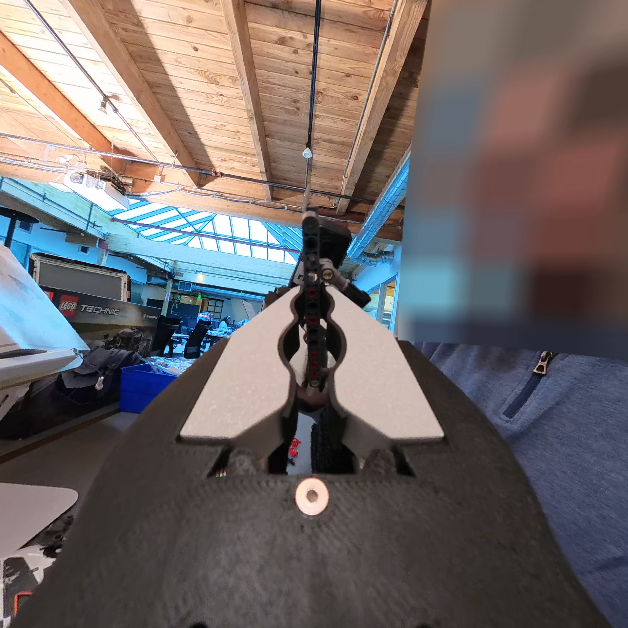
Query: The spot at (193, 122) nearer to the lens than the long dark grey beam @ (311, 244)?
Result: no
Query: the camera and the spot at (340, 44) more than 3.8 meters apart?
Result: no
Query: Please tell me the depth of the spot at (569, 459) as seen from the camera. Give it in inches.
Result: 9.6 inches
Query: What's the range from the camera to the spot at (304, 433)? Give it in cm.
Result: 67.0 centimeters
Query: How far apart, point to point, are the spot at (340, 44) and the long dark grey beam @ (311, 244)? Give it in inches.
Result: 121.9 inches
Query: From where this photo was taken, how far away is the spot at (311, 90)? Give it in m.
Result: 2.600 meters
